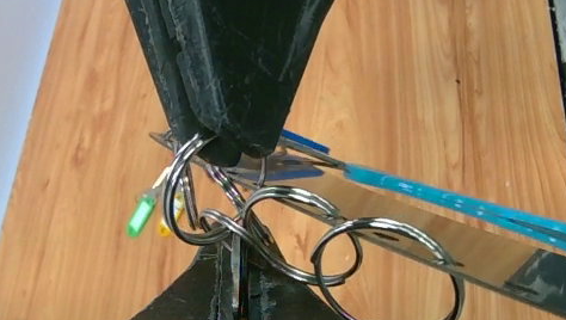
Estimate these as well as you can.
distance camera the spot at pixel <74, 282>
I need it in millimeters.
582 mm
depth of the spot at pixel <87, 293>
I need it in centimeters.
56.4 cm
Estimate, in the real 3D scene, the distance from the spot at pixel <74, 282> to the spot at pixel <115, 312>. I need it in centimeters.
8.7 cm
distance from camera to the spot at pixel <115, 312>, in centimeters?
52.9 cm
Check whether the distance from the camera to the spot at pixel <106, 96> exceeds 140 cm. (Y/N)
N
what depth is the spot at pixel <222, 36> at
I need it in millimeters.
75 mm
